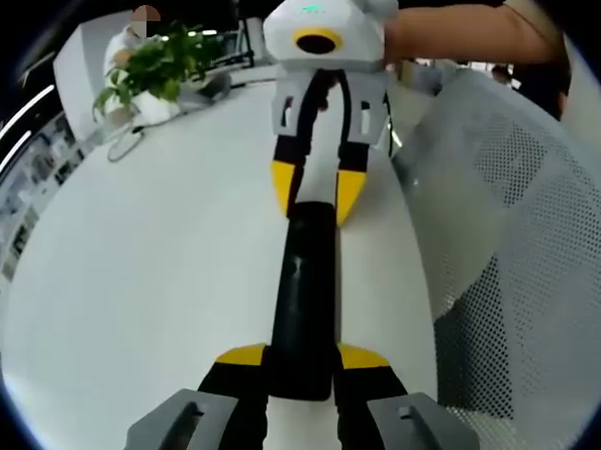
Compare the depth of pixel (188, 112) and pixel (248, 353); which is closer to the camera?
[A] pixel (248, 353)
[B] pixel (188, 112)
[A] pixel (248, 353)
From the camera, how far is pixel (186, 138)?
[A] 36 centimetres
[B] 9 centimetres
[C] 18 centimetres
[D] 5 centimetres
[A] 36 centimetres
What distance separates pixel (288, 67) from the camera?
[A] 14 centimetres
[B] 7 centimetres
[A] 14 centimetres
depth from camera for pixel (223, 214)
[A] 76 centimetres
[B] 32 centimetres
[C] 21 centimetres
[D] 49 centimetres
[C] 21 centimetres
Looking at this photo, what's the depth of pixel (333, 282)?
[A] 14 centimetres
[B] 30 centimetres
[A] 14 centimetres
How far away from the viewer does pixel (194, 309) sit?
[A] 30 centimetres
[B] 14 centimetres
[C] 7 centimetres
[B] 14 centimetres
